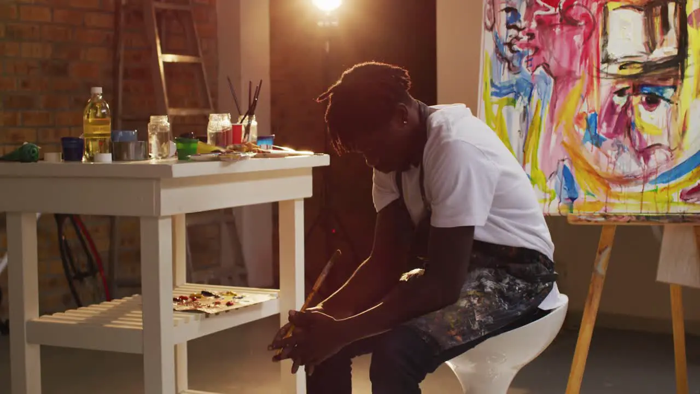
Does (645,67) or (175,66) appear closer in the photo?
(645,67)

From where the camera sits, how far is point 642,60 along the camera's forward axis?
269cm

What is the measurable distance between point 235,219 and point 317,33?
107cm

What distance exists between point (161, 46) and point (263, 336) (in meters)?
1.64

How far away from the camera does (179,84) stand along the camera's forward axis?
4.63 m

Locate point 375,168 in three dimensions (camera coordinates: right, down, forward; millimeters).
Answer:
(56, -62, 1964)

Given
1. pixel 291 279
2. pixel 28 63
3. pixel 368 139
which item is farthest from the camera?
pixel 28 63

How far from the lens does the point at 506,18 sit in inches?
113

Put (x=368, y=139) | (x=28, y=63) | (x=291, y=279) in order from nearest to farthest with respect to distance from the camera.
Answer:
(x=368, y=139) < (x=291, y=279) < (x=28, y=63)

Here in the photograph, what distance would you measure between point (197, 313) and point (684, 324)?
2291 millimetres

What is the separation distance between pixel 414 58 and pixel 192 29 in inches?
45.1

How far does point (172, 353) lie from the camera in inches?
83.7

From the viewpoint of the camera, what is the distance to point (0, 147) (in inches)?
154

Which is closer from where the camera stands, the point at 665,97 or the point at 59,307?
the point at 665,97

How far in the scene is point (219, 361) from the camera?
348cm

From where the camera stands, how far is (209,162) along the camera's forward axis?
2.18 m

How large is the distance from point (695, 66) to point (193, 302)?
1.61 meters

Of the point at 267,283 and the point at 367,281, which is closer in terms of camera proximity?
the point at 367,281

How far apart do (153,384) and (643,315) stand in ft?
8.03

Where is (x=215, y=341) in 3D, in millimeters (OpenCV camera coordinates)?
(-575, 620, 3803)

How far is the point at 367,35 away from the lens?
14.6 ft

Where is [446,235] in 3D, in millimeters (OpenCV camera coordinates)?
(192, 77, 1762)

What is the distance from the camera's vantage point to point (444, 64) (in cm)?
384
